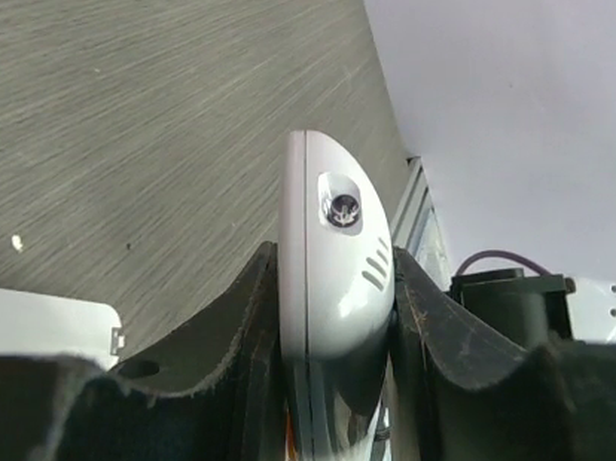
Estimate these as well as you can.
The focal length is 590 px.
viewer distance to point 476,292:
42.5cm
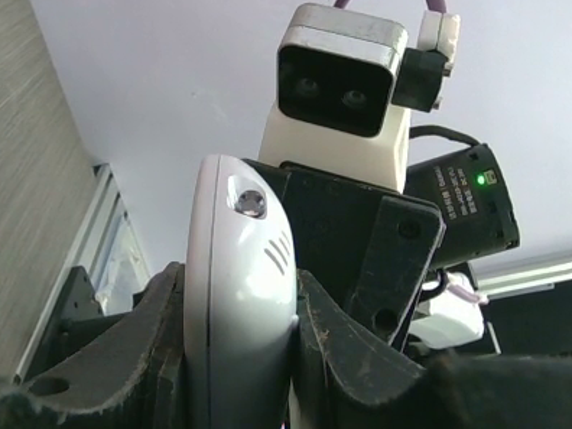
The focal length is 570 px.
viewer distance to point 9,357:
39.3cm
